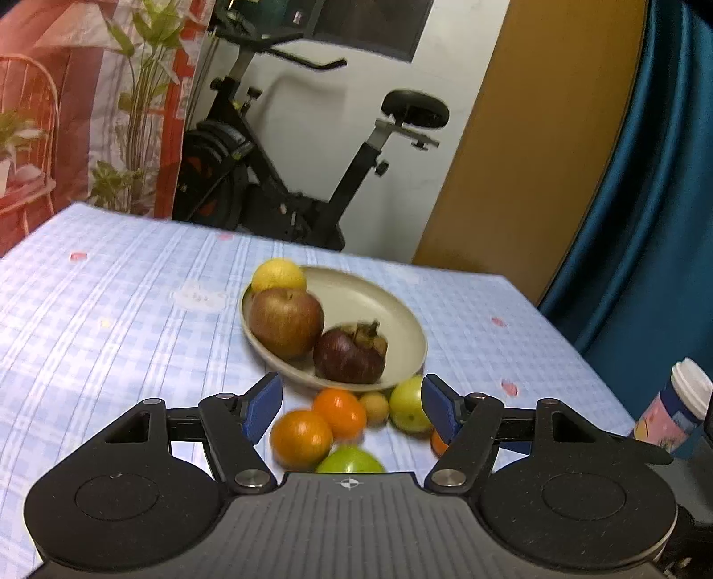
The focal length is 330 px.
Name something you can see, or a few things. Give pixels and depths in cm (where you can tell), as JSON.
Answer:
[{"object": "exercise bike", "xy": [352, 182], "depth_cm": 99.0}, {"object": "lidded cup", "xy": [678, 408]}, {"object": "dark mangosteen", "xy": [351, 355], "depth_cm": 25.2}, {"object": "blue drape", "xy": [660, 201]}, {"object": "yellow citrus", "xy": [280, 275], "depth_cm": 30.9}, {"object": "small tan fruit", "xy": [374, 406], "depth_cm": 25.1}]

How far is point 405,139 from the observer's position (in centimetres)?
115.3

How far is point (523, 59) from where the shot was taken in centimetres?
45.9

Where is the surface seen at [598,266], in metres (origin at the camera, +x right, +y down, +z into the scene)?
(0.536, -0.070, 0.567)

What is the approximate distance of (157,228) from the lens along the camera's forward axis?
0.43 metres

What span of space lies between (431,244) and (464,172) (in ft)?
0.57

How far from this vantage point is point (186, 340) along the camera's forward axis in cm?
27.5

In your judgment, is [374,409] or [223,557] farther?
[374,409]

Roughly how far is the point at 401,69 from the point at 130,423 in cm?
131.8

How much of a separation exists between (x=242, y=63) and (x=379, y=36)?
58.3 centimetres

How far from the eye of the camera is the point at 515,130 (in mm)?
534

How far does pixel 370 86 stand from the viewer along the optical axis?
3.534 feet

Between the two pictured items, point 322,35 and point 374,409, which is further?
point 322,35

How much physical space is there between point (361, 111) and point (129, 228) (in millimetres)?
1027

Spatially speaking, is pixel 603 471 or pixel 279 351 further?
pixel 279 351

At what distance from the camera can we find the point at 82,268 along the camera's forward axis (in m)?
0.30

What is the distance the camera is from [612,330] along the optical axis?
0.49 meters

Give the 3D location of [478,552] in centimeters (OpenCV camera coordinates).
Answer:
(2.1, 4.1, 3.9)
